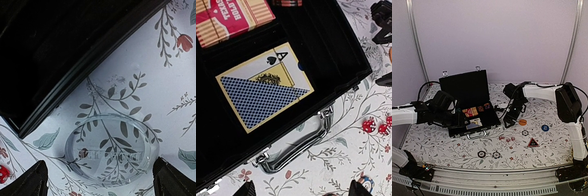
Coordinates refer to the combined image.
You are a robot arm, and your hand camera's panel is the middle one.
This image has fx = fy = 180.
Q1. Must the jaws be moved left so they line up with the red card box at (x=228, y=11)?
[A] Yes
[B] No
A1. [A] Yes

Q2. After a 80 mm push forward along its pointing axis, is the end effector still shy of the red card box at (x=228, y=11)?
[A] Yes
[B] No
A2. [A] Yes

